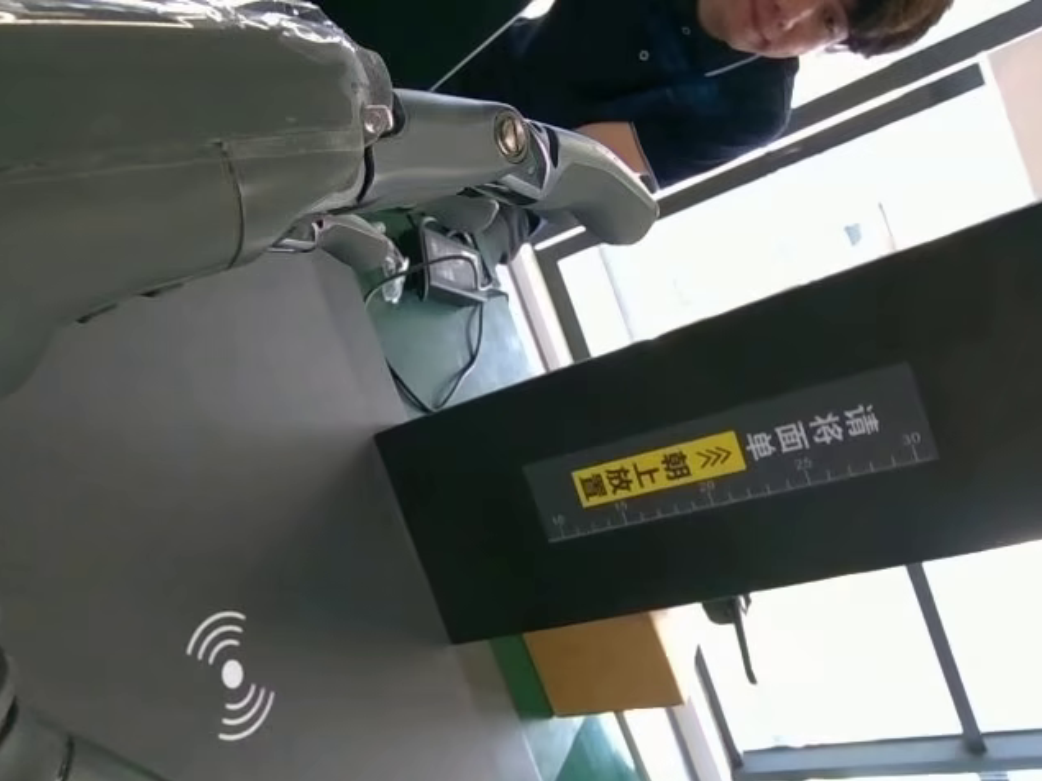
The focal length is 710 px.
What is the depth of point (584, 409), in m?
0.381
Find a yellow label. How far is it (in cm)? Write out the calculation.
Location: (708, 458)
Opposite edges: (576, 491), (740, 450)
Span in the image = √((740 - 576)² + (491 - 450)²) = 169 px
Physical span ≈ 8.8 cm
Depth = focal length · physical span / span in the image = 710 · 8.8 / 169 = 37.0 cm
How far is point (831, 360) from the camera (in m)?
0.329
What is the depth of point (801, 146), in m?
2.282
